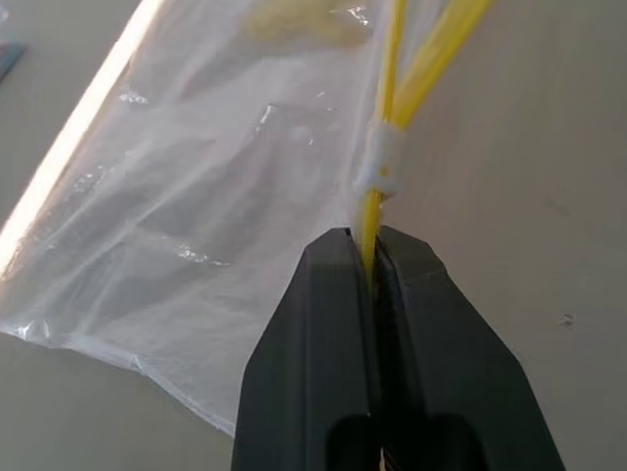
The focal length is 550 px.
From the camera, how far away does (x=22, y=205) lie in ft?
0.856

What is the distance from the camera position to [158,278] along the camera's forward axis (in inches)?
6.91

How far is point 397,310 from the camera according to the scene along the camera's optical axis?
72mm

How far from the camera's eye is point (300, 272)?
80 millimetres

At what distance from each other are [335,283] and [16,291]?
0.632 feet

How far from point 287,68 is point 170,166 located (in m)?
0.057

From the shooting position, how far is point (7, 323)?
21.2 cm

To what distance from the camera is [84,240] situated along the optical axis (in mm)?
213

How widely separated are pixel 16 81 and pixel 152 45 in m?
0.150

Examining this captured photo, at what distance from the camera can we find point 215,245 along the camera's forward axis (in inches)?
6.53

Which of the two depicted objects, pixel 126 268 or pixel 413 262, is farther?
pixel 126 268

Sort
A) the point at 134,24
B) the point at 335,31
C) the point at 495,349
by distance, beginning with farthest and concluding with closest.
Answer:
the point at 134,24 > the point at 335,31 > the point at 495,349

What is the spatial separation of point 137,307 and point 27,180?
0.142 metres

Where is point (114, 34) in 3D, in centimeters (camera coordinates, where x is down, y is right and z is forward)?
(-11.5, -11.3, 30.4)

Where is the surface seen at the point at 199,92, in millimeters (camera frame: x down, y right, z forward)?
(-58, -46, 218)

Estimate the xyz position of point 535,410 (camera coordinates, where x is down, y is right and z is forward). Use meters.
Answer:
(0.019, 0.025, 0.062)

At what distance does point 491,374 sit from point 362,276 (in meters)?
0.021

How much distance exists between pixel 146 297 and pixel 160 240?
0.065 feet

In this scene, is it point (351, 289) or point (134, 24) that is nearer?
point (351, 289)

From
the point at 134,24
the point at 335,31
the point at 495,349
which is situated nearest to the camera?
the point at 495,349

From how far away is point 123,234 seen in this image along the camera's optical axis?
199 millimetres

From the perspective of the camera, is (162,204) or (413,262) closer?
(413,262)

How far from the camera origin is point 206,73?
222mm
